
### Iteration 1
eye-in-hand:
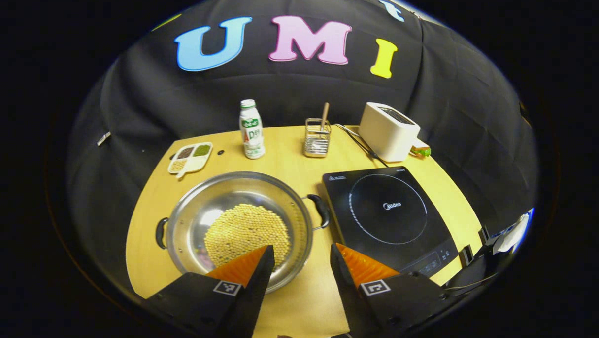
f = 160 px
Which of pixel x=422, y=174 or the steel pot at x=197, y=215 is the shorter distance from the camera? the steel pot at x=197, y=215
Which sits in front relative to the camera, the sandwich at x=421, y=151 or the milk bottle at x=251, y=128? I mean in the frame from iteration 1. the milk bottle
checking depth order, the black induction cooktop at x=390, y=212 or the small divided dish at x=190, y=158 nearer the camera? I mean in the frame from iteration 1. the black induction cooktop

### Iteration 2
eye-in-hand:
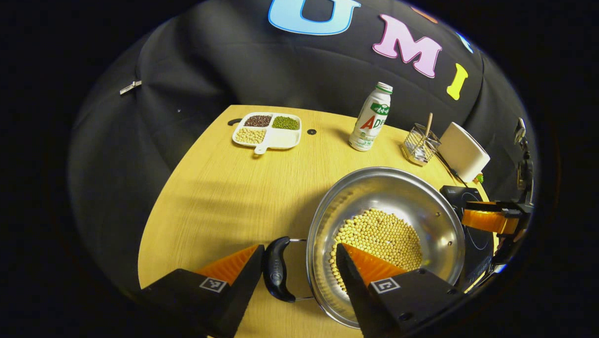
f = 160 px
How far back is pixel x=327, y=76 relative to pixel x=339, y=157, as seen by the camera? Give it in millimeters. 119 millimetres

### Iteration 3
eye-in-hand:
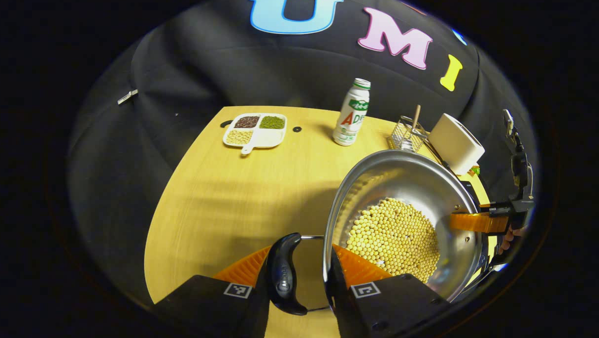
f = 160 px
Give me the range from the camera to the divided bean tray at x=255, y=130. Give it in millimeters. 385 millimetres
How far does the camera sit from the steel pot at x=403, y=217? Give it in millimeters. 194 millimetres
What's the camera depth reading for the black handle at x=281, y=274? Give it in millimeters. 84 millimetres
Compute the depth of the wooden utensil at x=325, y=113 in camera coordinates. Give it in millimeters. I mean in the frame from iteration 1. 484 millimetres
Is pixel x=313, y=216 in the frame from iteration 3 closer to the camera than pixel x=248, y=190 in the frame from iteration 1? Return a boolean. true
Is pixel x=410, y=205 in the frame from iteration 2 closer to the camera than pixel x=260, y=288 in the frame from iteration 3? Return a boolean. false
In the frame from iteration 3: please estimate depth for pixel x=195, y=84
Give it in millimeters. 418 millimetres
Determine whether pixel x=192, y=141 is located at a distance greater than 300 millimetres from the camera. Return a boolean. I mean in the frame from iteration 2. true
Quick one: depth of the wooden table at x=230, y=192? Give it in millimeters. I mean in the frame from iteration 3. 278 millimetres
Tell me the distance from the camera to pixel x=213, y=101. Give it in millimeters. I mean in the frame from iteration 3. 500 millimetres
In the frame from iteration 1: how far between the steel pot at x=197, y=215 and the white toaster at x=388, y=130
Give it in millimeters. 579 millimetres
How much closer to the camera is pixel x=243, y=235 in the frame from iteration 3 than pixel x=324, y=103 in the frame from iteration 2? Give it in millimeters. 337 millimetres
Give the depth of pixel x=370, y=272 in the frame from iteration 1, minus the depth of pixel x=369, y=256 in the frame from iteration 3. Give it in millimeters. -80 millimetres
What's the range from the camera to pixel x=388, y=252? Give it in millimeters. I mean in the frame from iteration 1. 203 millimetres
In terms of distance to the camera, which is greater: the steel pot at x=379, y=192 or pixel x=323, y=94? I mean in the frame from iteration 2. pixel x=323, y=94
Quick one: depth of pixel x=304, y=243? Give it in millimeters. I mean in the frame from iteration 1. 234 millimetres
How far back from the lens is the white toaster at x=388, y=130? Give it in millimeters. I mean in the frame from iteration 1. 425 millimetres
